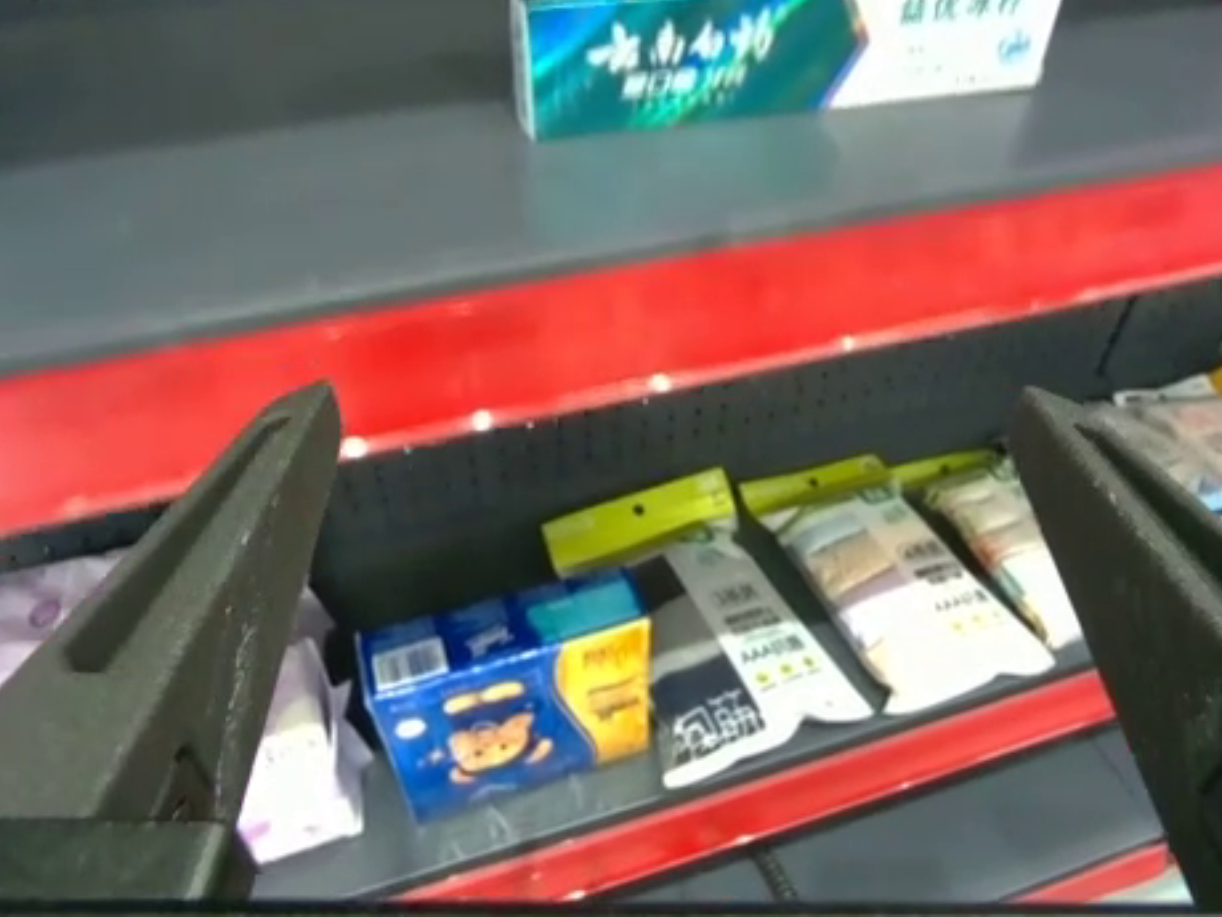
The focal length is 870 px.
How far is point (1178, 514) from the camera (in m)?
0.101
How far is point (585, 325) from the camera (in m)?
0.267
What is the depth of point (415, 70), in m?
0.384
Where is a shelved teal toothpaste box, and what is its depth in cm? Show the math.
Position in the image: (684, 41)
Endpoints: (513, 57), (1055, 13)
Apparent size = √((1055 - 513)² + (57 - 13)²) = 544 px
Real size ≈ 21.8 cm
Distance from the camera = focal length × real size / apparent size = 870 × 21.8 / 544 = 34.9 cm
